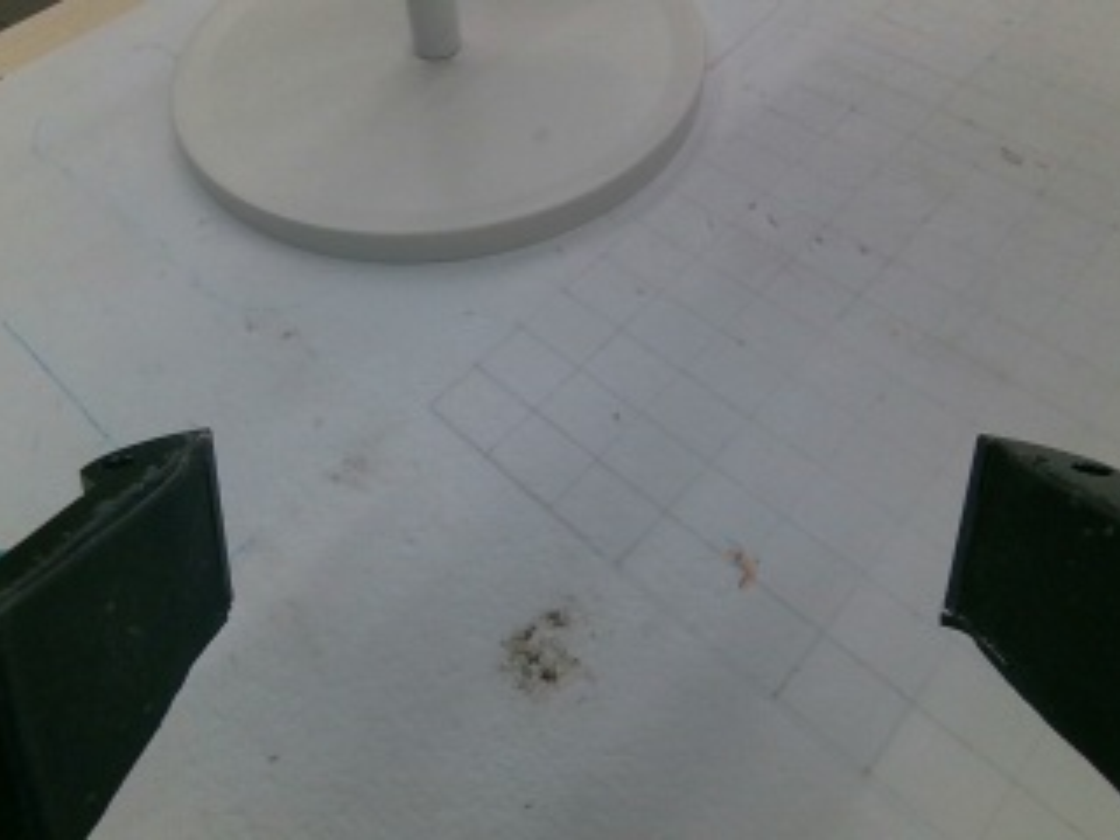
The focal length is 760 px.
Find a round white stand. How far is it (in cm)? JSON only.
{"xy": [393, 159], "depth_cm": 27.1}
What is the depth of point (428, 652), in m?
0.190
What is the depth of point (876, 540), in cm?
19.8
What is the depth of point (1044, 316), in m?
0.231
